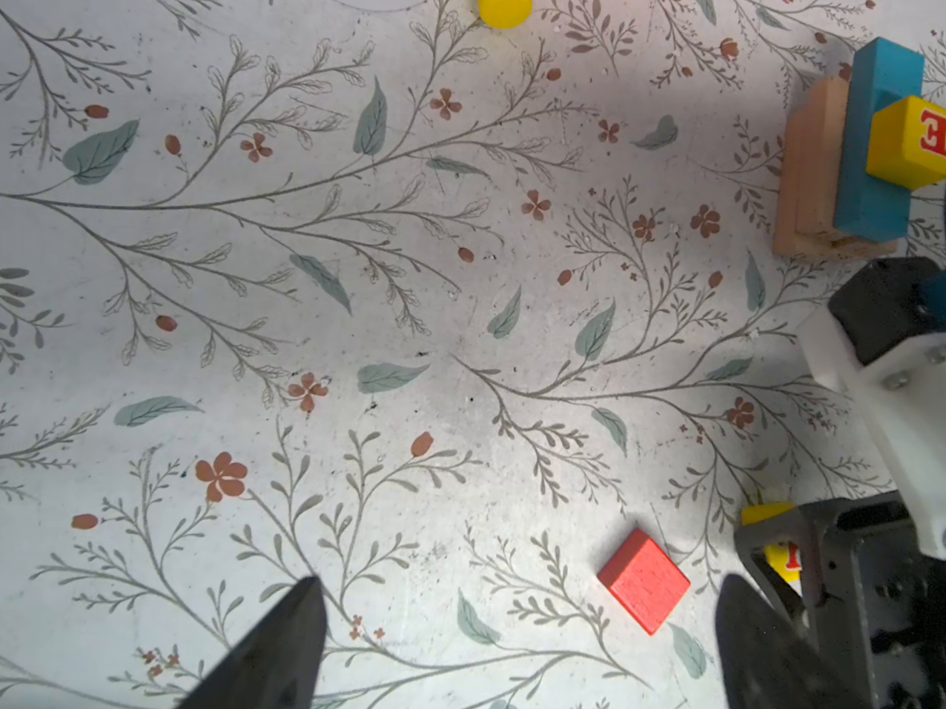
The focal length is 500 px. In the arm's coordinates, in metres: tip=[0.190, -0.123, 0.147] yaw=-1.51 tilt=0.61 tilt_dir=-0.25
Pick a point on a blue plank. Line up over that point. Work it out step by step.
Blue plank: pixel (873, 184)
Where the gripper would land: (450, 474)
Offset right in the image ≈ 0.193 m
Offset up in the image ≈ 0.127 m
Image right, in the arm's axes = (cos(yaw), sin(yaw)) = (cos(-1.51), sin(-1.51)) = (0.061, -0.998)
Image up, in the arm's axes = (-sin(yaw), cos(yaw)) = (0.998, 0.061)
Move = offset right · image right + offset up · image up = 0.193 · (0.061, -0.998) + 0.127 · (0.998, 0.061) = (0.139, -0.185) m
Goal = tip + move = (0.190, -0.123) + (0.139, -0.185) = (0.329, -0.308) m
Distance to move = √(0.139² + (-0.185)²) = 0.231 m
Lined up to begin with (within 0.02 m)? 0.231 ≥ 0.02, so no
